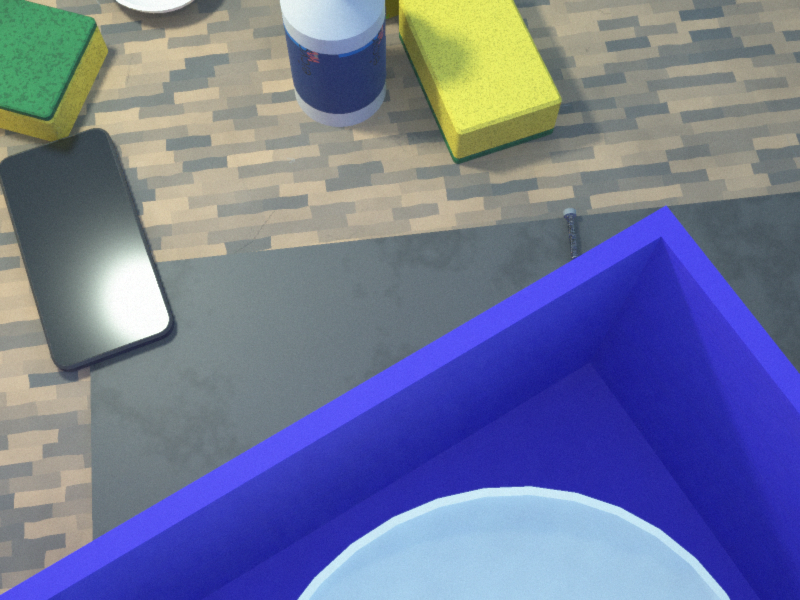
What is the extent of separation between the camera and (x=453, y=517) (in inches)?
15.56

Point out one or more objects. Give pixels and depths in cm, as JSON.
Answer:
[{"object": "bolt", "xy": [571, 230], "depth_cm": 60.8}, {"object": "sponge", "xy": [478, 74], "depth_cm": 61.2}]

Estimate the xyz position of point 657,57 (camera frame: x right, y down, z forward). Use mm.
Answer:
(166, -156, 662)

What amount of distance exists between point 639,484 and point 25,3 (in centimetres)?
46.4

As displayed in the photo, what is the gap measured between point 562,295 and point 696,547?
204 millimetres

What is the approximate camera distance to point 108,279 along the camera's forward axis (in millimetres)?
592

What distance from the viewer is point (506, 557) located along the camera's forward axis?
0.420 meters

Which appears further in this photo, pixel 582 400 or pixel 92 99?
pixel 92 99

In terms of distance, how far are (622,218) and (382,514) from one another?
227mm

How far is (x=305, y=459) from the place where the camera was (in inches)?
16.07

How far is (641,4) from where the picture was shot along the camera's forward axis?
677mm

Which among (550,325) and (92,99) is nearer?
(550,325)

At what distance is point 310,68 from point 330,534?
261 millimetres

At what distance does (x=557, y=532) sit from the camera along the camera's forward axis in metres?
0.407

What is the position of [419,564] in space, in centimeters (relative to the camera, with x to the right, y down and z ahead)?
(0.8, 10.6, 41.3)

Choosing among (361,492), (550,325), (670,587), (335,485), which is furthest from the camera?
(361,492)

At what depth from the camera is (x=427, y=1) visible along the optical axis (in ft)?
2.069

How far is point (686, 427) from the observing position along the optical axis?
504 millimetres
